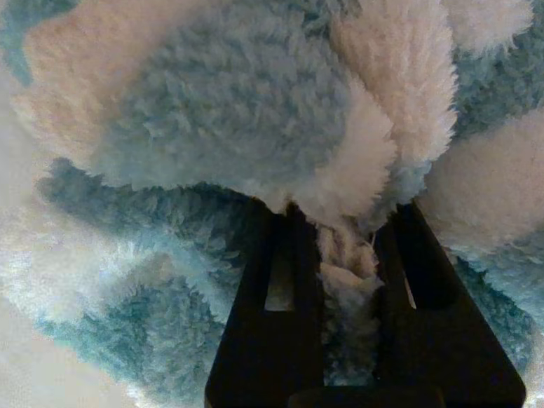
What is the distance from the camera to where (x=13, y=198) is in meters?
0.257

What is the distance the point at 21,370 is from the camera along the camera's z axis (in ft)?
0.976

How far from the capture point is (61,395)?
30.5cm

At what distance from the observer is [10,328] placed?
0.940 feet
